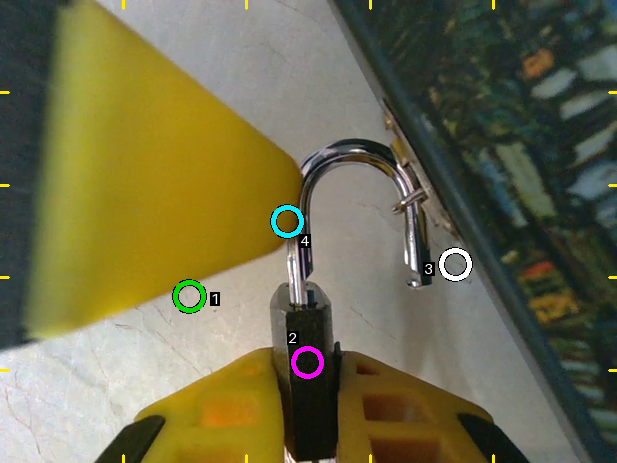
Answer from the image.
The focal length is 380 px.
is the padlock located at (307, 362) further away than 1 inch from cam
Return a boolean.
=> true
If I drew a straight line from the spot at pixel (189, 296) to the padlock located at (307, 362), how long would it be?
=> approximately 3.1 inches
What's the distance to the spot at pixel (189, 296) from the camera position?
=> approximately 5.4 inches
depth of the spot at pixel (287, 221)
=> approximately 2.4 inches
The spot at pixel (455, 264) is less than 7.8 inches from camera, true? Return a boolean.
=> true
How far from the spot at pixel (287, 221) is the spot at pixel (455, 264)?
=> approximately 2.6 inches
